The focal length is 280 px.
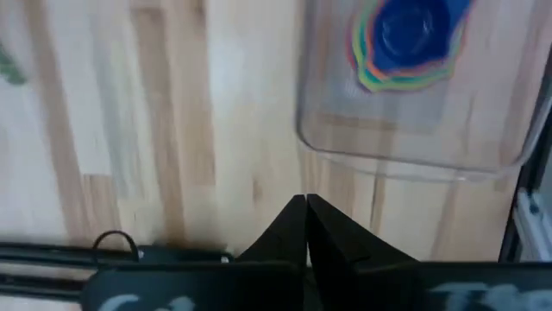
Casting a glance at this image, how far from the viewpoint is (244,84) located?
0.290m

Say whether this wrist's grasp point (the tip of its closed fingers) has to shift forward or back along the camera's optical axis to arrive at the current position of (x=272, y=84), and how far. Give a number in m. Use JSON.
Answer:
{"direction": "forward", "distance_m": 0.177}

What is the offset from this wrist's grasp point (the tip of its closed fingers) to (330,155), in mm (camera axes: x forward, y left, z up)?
(190, -46, 23)

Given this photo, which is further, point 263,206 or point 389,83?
point 263,206

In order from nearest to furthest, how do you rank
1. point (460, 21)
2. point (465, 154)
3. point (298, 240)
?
1. point (298, 240)
2. point (460, 21)
3. point (465, 154)

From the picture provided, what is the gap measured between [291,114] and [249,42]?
83mm

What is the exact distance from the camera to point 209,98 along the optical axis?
29.9 cm

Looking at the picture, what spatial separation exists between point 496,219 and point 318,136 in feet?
0.690

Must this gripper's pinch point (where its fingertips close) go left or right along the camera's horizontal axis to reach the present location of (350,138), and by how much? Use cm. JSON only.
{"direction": "right", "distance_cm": 6.5}

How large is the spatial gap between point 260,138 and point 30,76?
273 millimetres

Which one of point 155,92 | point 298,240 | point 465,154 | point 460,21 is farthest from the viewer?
point 155,92

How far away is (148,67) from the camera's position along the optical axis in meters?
0.297

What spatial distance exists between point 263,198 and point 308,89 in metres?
0.132

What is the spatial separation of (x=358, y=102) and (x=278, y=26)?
108mm

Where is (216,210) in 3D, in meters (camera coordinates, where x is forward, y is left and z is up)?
(0.338, 0.075, -0.062)

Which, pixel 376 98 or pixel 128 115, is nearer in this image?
pixel 376 98

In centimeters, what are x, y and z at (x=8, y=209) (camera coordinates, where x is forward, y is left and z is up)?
(37.5, 36.6, -6.9)

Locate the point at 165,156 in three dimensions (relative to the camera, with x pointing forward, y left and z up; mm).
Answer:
(326, 133, 2)

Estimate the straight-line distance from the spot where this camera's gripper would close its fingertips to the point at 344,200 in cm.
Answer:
21.5

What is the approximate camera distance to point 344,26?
0.262m

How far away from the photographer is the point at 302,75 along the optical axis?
280mm

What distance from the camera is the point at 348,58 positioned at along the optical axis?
26.9cm

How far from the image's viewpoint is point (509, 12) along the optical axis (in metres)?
0.241

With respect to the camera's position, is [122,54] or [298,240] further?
[122,54]

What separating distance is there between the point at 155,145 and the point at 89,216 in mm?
146

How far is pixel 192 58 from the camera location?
0.289m

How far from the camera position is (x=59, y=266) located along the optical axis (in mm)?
380
